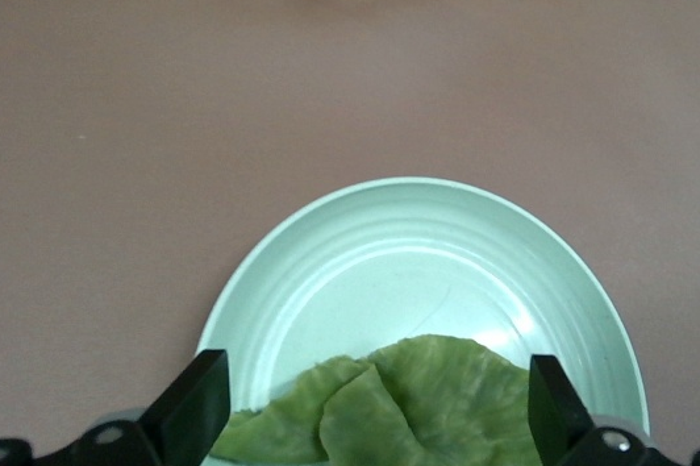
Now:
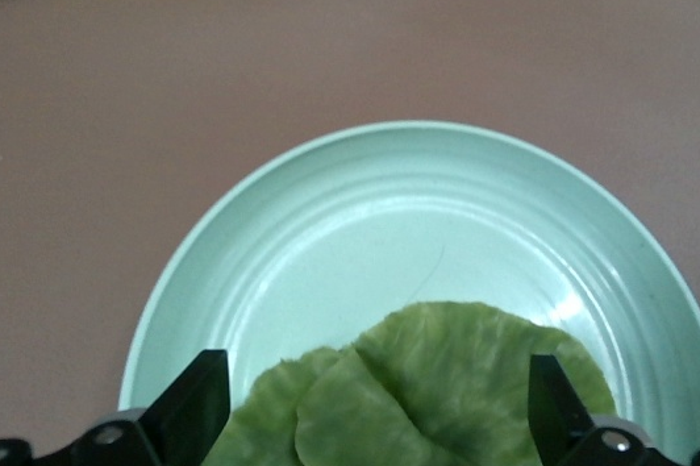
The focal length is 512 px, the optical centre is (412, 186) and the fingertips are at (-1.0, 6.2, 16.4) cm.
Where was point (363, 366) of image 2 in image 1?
[379, 379]
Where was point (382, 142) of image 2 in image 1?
[411, 192]
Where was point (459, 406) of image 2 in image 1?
[445, 421]
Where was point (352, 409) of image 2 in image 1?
[368, 413]
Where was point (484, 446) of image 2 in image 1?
[460, 457]
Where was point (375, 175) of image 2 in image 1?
[403, 217]
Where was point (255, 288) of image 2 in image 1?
[298, 300]
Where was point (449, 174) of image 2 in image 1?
[464, 227]
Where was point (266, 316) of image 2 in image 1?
[304, 325]
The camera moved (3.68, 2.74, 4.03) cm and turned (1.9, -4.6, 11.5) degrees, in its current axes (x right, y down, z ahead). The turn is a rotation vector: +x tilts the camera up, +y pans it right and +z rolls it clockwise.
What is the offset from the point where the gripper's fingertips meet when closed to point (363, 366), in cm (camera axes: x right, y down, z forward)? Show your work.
Match in image 1: (379, 379)
Lens distortion: small
With the camera's turn undone = (379, 379) rotated by (-1.9, 4.6, -11.5) degrees = (461, 397)
Shift in x = 461 − 363 = 98 px
Pixels from centre = 461 − 412 = 49 px
Depth = (focal length × move right − pixels from centre × move ahead) ÷ shift = (512 × 3.68 − 49 × 4.03) ÷ 98 = (1884.16 − 197.47) ÷ 98 = 1686.69 ÷ 98 = 17.2 cm
Right of the camera = (x − centre x) × depth ÷ focal length = (363 − 412) × 17.2 ÷ 512 = -1.6 cm
Down from the camera = (y − centre y) × depth ÷ focal length = (366 − 186) × 17.2 ÷ 512 = 6.0 cm
From the fingertips = (right, down, depth) − fingertips = (-1.6, 6.0, 17.2) − (-1.0, 6.2, 16.4) = (-0.6, -0.2, 0.8) cm
Between the fingers? maybe
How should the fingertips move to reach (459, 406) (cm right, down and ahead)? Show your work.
Match in image 1: (445, 421)
Lens distortion: small
With the camera's turn undone = (445, 421) rotated by (-1.9, 4.6, -11.5) degrees = (537, 429)
Shift in x = 537 − 459 = 78 px
Pixels from centre = 537 − 412 = 125 px
Depth = (focal length × move right − pixels from centre × move ahead) ÷ shift = (512 × 3.68 − 125 × 4.03) ÷ 78 = (1884.16 − 503.75) ÷ 78 = 1380.41 ÷ 78 = 17.7 cm
Right of the camera = (x − centre x) × depth ÷ focal length = (459 − 412) × 17.7 ÷ 512 = 1.6 cm
Down from the camera = (y − centre y) × depth ÷ focal length = (406 − 186) × 17.7 ÷ 512 = 7.6 cm
From the fingertips = (right, down, depth) − fingertips = (1.6, 7.6, 17.7) − (-1.0, 6.2, 16.4) = (2.6, 1.4, 1.3) cm
Between the fingers? maybe
